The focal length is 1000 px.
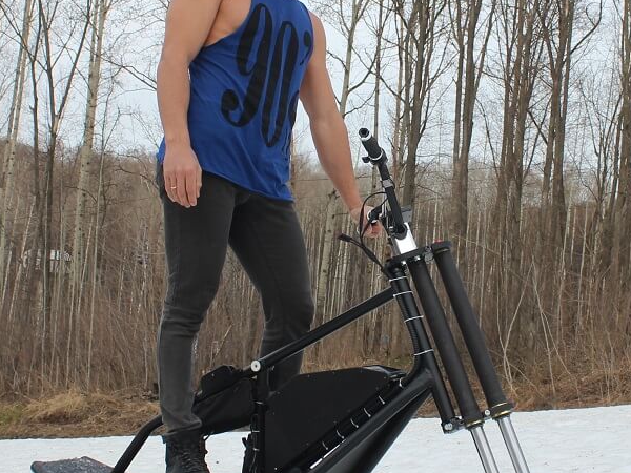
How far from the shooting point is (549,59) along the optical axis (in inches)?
522

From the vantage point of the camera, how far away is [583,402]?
9.04 meters

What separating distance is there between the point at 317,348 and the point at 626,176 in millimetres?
9086

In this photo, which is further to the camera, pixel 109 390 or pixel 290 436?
pixel 109 390

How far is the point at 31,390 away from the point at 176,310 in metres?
8.89

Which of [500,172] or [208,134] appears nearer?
[208,134]

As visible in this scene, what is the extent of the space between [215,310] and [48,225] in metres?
4.99

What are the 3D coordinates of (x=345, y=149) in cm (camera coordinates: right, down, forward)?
(9, -27, 310)

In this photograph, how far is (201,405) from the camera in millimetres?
2837

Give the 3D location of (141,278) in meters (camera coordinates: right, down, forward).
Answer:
(-2.17, 0.52, 12.62)

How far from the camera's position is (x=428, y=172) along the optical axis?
19.8 meters

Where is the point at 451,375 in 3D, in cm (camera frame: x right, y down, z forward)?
(36, 36, 261)

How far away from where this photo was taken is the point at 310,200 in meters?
31.6

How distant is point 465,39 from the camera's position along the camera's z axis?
13.1 metres

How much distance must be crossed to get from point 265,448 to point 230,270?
8.50 meters

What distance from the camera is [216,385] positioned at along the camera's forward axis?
2818mm

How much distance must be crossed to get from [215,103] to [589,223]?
21.9 m

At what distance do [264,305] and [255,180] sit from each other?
0.37 m

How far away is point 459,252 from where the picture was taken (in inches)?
595

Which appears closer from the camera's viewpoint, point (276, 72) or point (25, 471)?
point (276, 72)

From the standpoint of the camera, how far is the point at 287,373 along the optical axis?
111 inches

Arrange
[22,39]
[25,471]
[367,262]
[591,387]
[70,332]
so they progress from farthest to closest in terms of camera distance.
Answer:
1. [22,39]
2. [367,262]
3. [70,332]
4. [591,387]
5. [25,471]

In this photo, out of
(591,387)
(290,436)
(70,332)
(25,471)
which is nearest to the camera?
(290,436)
